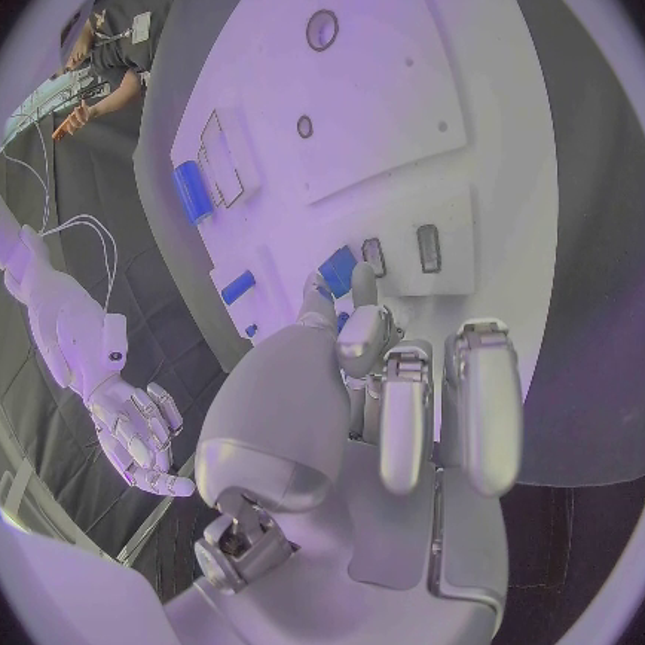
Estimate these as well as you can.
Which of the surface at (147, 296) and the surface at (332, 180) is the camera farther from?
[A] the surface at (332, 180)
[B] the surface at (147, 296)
[B]
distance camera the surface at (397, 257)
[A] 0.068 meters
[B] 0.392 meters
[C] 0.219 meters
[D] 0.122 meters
[D]
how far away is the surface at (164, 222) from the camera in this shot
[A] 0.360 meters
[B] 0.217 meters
[A]
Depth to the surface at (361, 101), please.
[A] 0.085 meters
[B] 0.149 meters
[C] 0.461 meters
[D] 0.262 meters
[A]
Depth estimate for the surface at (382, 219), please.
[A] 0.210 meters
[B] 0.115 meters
[B]
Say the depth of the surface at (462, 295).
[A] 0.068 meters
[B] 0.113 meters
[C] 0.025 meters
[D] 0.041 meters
[B]
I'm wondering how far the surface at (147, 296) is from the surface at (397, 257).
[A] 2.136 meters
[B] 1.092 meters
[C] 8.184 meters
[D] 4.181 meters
[B]
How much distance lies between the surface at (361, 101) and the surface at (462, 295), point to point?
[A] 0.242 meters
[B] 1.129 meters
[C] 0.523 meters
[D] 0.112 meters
[D]
